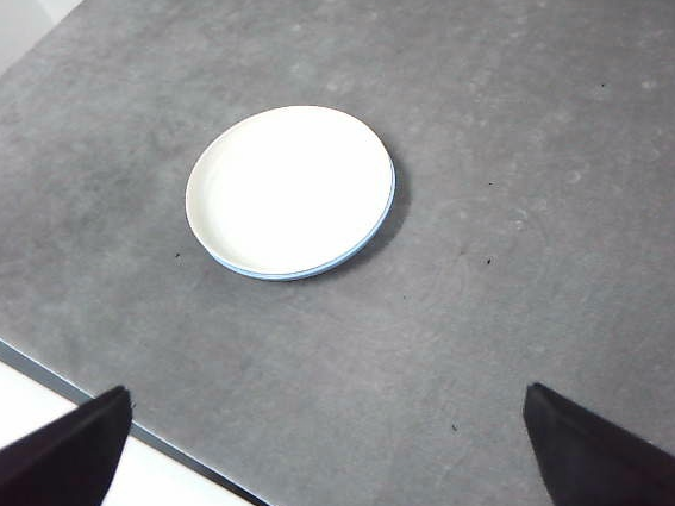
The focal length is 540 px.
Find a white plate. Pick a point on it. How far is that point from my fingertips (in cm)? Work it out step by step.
Where the fingertips would meet: at (331, 402), depth ~ 12.3 cm
White plate: at (288, 186), depth ~ 54.2 cm
Ahead = object depth - fingertip depth = 54.2 - 12.3 = 41.9 cm
Right of the fingertips ~ -4.0 cm
Down from the fingertips ~ -11.8 cm
Total distance = sqrt(ahead**2 + right**2 + down**2) = sqrt(41.9**2 + (-4.0)**2 + (-11.8)**2) = 43.7 cm
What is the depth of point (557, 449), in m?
0.106
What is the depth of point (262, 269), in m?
0.476
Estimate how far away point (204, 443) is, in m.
0.427
